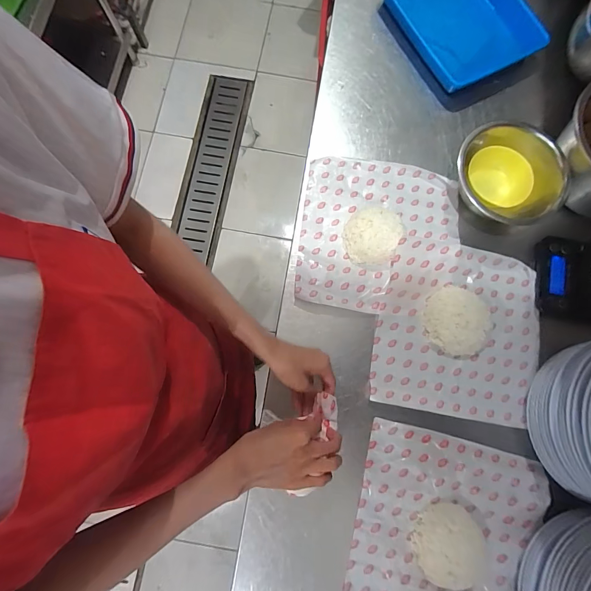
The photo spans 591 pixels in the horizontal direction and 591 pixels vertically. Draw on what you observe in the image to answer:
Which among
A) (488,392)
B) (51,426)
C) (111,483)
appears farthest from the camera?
(488,392)

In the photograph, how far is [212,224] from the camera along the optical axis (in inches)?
56.79

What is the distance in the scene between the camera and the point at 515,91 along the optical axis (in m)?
0.614

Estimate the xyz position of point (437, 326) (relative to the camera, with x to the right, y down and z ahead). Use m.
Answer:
(0.213, 0.047, 0.501)

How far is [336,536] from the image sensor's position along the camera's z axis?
46.4cm

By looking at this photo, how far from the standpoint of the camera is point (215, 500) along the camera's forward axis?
36.1cm

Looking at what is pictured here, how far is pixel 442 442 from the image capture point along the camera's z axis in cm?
48.8

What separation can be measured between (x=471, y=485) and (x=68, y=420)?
0.512m

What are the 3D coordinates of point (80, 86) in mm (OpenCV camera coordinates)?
(-156, -152, 241)

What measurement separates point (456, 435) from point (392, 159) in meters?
0.454

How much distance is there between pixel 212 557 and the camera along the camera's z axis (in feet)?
4.029

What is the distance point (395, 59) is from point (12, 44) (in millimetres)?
626

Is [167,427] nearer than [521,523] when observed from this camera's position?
Yes

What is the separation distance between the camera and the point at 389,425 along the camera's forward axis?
1.614 feet

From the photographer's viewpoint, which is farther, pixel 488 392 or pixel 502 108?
pixel 502 108

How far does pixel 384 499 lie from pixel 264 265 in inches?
41.13

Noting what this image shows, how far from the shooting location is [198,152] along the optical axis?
1.515 metres

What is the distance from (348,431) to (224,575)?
3.660 feet

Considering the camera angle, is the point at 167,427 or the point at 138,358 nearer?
the point at 138,358

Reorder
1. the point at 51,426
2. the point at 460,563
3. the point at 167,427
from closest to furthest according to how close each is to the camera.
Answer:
the point at 51,426, the point at 167,427, the point at 460,563

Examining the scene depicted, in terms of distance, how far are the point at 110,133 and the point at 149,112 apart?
1.564 meters

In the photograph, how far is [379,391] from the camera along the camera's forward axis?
492 mm

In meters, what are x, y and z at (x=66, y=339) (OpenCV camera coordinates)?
(-0.135, 0.026, 0.196)
